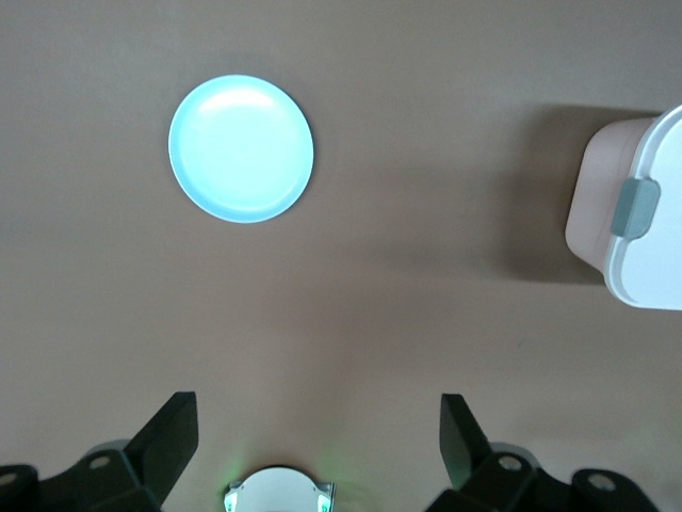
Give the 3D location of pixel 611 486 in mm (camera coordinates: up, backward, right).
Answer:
(-51, -93, 60)

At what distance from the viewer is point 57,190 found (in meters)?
0.551

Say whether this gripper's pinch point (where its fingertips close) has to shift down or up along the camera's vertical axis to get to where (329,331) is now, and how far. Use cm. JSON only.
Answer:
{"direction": "down", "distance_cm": 4.8}

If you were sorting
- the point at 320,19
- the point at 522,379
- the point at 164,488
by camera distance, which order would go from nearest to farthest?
the point at 164,488
the point at 320,19
the point at 522,379

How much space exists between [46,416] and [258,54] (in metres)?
0.651

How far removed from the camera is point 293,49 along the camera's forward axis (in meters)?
0.515

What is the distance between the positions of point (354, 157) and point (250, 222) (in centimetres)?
16.8

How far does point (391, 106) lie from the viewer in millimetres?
545

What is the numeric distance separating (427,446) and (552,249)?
0.402m

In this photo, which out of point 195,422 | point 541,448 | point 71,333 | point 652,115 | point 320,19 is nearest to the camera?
point 195,422

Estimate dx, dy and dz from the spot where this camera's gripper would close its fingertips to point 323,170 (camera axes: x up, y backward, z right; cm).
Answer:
(18.6, -40.2, -1.8)

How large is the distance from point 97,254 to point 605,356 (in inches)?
32.35

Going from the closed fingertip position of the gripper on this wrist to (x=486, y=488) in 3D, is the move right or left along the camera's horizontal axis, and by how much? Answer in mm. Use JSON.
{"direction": "right", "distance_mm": 43}

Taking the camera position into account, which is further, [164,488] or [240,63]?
[240,63]

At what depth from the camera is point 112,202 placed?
0.561m

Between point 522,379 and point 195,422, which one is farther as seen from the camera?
point 522,379

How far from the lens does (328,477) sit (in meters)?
0.742

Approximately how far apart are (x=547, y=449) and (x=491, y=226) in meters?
0.452

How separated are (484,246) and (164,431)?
0.563 m

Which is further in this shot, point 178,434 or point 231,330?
point 231,330

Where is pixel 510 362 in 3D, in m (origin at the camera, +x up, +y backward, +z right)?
(-0.169, -0.687, 0.278)

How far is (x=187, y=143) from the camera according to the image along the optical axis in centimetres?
53.5

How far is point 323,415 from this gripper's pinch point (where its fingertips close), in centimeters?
57.0

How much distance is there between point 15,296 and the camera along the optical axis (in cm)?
59.5

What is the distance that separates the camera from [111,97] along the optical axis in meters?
0.520

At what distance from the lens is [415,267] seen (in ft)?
2.036

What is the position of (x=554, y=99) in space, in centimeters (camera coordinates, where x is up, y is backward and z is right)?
(21.8, -55.5, 28.5)
